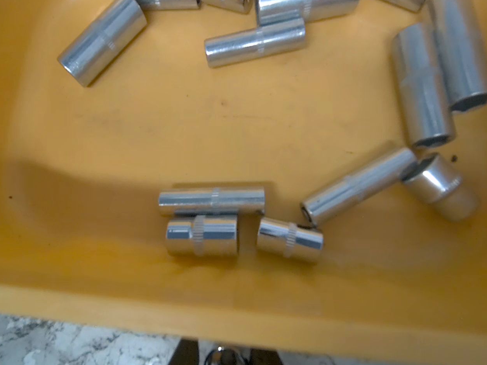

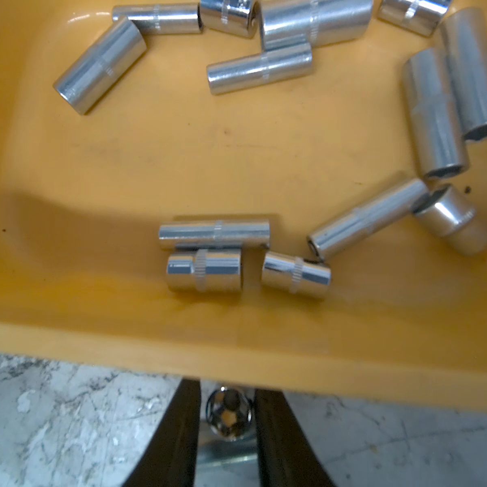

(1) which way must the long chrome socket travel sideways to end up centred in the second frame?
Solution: left
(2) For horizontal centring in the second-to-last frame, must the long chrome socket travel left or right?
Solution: left
